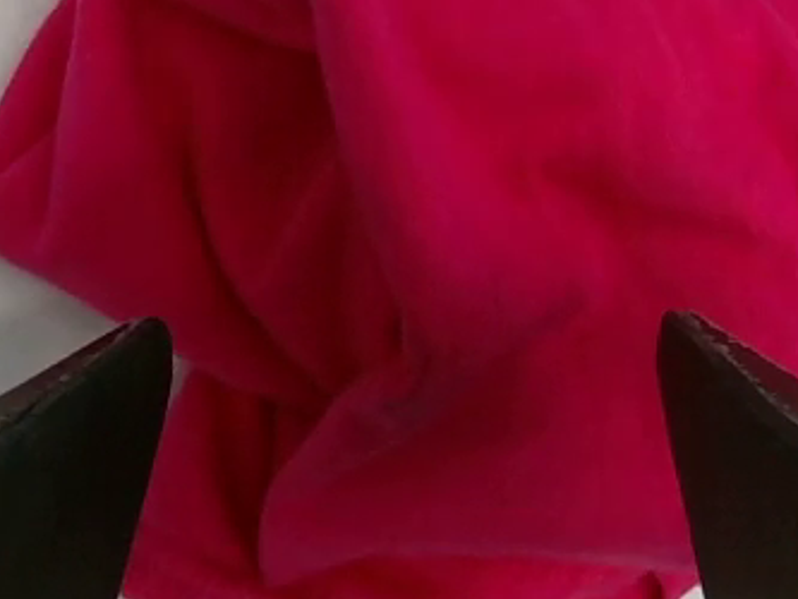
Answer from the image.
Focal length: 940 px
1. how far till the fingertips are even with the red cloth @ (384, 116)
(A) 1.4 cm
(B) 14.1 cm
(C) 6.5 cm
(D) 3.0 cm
A
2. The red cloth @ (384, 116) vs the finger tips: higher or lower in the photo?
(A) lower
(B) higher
B
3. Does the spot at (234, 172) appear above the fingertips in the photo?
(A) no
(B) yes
B
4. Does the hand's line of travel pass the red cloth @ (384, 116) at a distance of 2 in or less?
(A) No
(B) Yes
B
